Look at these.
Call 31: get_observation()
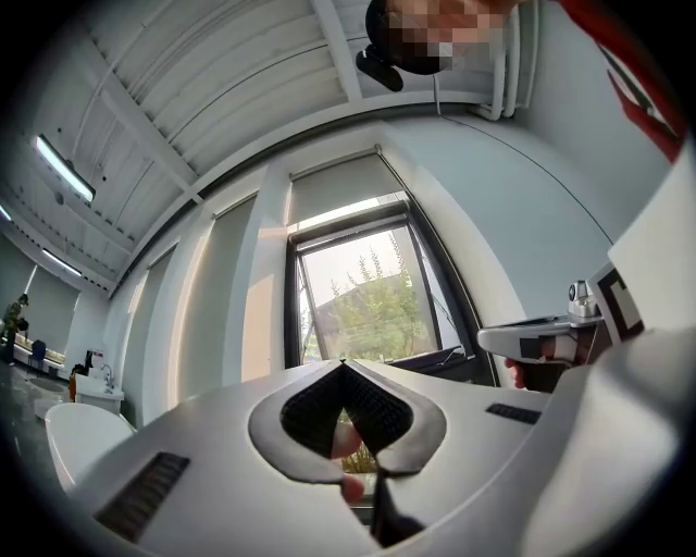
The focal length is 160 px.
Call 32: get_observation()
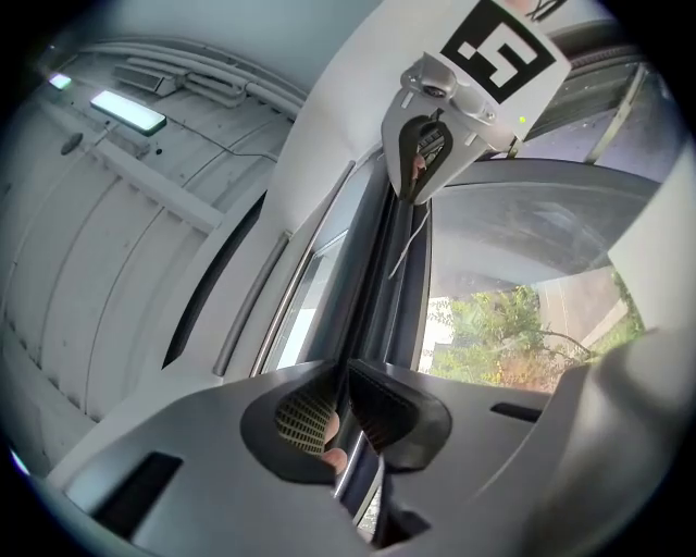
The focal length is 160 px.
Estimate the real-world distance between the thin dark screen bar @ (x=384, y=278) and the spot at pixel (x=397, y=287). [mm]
18 mm
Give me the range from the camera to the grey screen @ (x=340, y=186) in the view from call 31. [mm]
961 mm
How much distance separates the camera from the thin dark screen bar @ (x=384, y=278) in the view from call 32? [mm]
171 mm
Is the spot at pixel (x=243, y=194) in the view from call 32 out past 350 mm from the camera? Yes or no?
Yes
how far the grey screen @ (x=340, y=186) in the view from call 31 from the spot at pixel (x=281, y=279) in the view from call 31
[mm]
687 mm
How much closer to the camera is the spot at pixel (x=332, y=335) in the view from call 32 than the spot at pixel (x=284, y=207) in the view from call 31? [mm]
782 mm
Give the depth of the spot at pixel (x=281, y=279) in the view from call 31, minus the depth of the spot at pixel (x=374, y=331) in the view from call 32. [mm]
589 mm
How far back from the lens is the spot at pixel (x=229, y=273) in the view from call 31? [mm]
901 mm
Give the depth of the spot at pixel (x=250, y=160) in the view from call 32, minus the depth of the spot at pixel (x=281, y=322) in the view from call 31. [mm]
392 mm
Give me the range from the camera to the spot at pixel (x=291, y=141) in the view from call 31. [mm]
1042 mm
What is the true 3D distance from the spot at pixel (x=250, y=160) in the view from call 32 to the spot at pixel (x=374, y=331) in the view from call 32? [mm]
1568 mm
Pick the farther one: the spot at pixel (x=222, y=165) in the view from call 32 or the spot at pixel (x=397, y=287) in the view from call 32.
The spot at pixel (x=222, y=165) in the view from call 32
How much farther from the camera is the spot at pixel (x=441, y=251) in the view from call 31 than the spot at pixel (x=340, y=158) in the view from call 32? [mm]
220 mm
